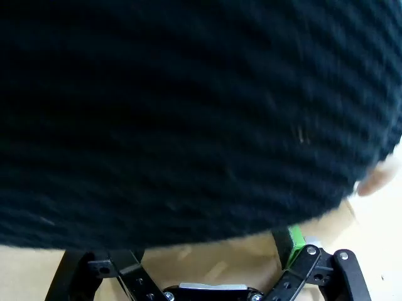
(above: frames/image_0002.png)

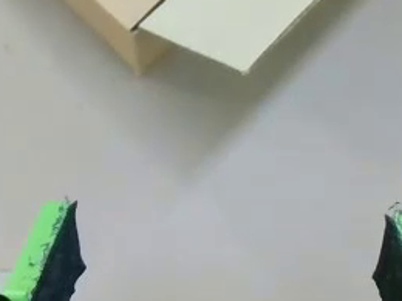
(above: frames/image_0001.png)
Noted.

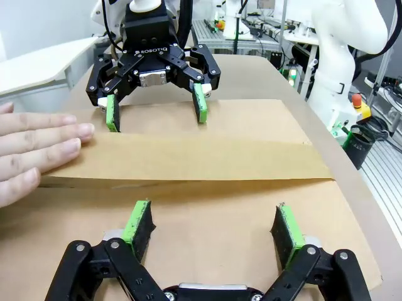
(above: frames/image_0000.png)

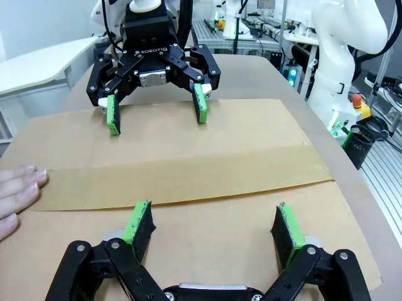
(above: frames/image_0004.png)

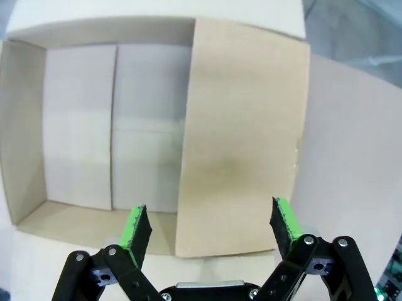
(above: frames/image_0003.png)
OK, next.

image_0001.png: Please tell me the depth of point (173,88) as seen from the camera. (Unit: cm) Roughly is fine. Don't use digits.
fifty centimetres

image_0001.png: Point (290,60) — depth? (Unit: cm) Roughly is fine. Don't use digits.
fifty-one centimetres

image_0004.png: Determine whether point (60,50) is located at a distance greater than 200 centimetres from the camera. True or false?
false

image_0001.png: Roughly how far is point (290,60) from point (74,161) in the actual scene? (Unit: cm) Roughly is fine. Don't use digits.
twenty-one centimetres

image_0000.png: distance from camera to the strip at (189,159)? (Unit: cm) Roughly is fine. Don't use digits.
eighteen centimetres

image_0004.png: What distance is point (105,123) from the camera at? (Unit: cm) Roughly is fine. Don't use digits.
twenty-four centimetres

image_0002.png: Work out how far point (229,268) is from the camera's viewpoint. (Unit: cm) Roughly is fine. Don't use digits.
twenty-two centimetres

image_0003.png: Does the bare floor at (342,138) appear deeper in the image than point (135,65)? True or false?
true

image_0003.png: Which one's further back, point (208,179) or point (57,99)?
point (57,99)

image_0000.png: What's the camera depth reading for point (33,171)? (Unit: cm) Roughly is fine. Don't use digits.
thirteen centimetres

